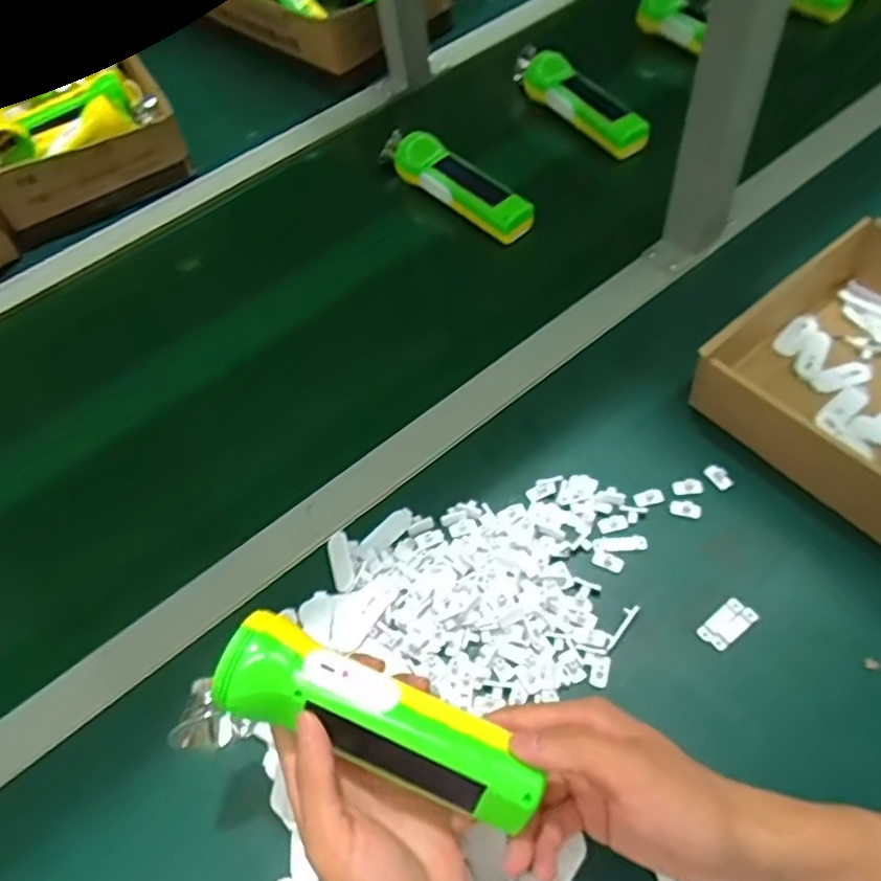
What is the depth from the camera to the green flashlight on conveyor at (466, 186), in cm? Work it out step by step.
Edge pixels: (390, 138), (527, 233)
Actual size across the view ≈ 17.1 cm
Apparent size = √((527 − 390)² + (233 − 138)²) = 167 px
Focal length ≈ 670 px
Depth = focal length × actual size ÷ apparent size = 670 × 17.1 ÷ 167 = 68.6 cm
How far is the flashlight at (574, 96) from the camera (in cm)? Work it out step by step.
Edge pixels: (519, 55), (641, 151)
Actual size across the view ≈ 17.1 cm
Apparent size = √((641 − 519)² + (151 − 55)²) = 155 px
Depth = focal length × actual size ÷ apparent size = 670 × 17.1 ÷ 155 = 73.9 cm
